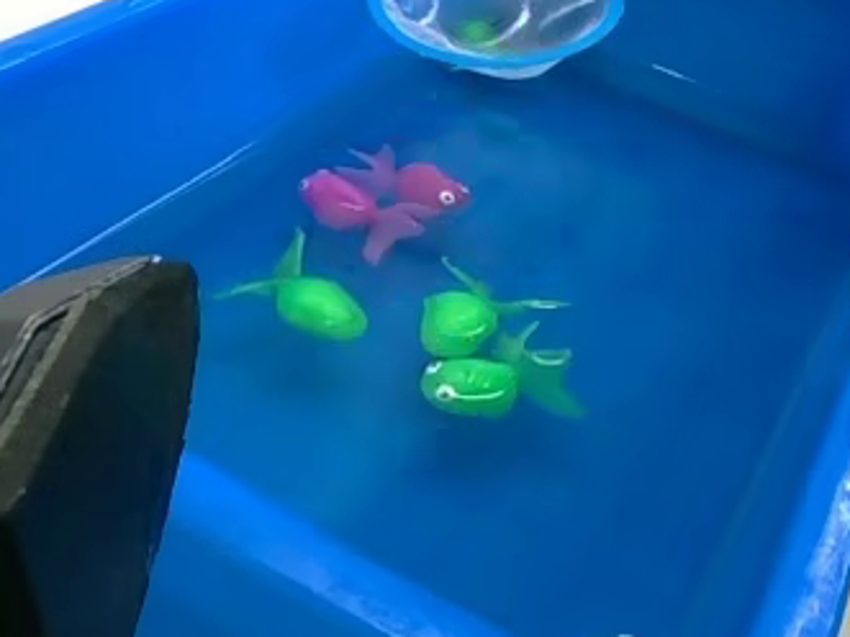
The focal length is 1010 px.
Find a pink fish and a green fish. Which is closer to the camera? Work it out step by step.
Pink fish: pixel (337, 204), depth ≈ 27.5 cm
Green fish: pixel (314, 306), depth ≈ 24.0 cm
Depths: 24.0 < 27.5
Closer: green fish
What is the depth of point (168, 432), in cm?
9.4
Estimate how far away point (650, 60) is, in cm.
34.4
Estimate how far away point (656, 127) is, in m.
0.346
